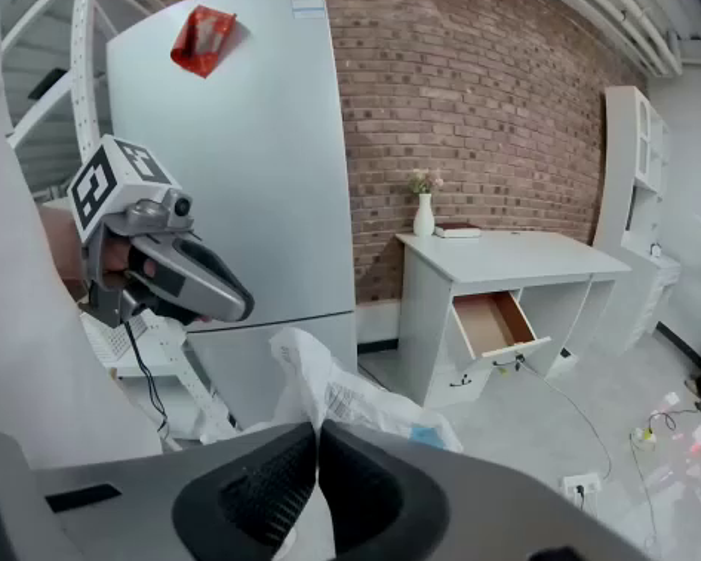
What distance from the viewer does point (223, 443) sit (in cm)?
6.5

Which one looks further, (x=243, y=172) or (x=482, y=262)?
(x=482, y=262)

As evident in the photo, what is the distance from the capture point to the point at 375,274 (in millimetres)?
1408

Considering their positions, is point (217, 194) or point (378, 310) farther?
point (378, 310)

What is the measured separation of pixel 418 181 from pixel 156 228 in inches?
46.40

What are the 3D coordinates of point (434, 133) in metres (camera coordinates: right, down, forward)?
(0.472, -0.797, 1.112)

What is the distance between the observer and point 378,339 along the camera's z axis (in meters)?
1.634

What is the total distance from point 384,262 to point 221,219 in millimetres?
1037

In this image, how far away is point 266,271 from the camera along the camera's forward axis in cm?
56.4

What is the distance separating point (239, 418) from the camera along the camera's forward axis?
81.3 centimetres

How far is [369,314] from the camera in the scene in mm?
1522

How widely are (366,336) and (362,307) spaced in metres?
0.260

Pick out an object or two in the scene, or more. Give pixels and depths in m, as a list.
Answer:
- open drawer (494, 321): 0.940 m
- fridge (248, 153): 0.440 m

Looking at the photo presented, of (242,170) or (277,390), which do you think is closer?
(242,170)

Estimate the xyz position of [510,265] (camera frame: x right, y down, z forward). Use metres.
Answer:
(0.649, -0.071, 0.836)

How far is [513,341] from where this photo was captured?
86.5 centimetres

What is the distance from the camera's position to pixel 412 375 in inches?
49.47

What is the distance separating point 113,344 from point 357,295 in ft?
4.444
